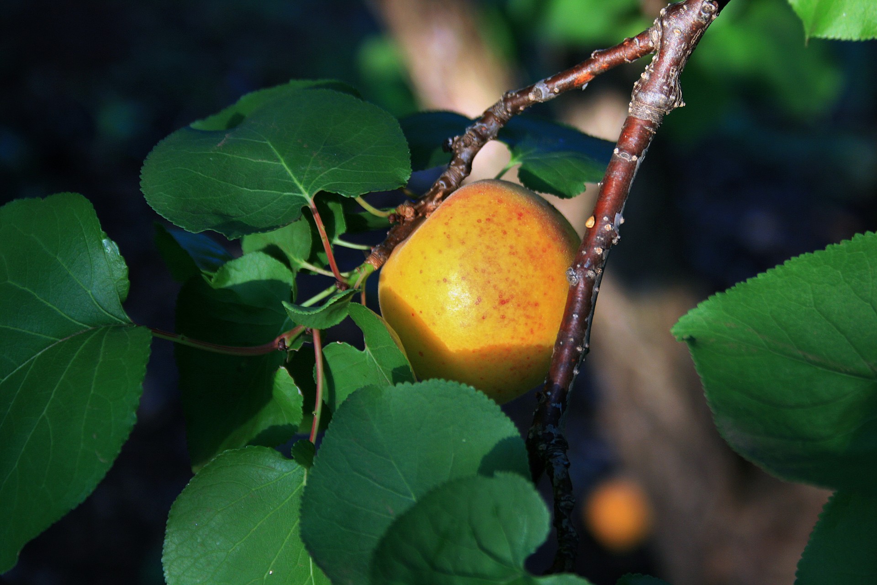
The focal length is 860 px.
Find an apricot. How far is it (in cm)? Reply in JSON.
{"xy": [482, 288], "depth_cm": 17.5}
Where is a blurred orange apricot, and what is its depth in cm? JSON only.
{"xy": [618, 515], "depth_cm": 57.8}
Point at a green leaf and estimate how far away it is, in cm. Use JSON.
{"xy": [274, 163], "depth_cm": 18.6}
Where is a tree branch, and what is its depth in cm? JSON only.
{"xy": [492, 126], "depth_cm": 19.3}
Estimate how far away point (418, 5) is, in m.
0.477
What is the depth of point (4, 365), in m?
0.157
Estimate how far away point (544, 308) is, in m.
0.180
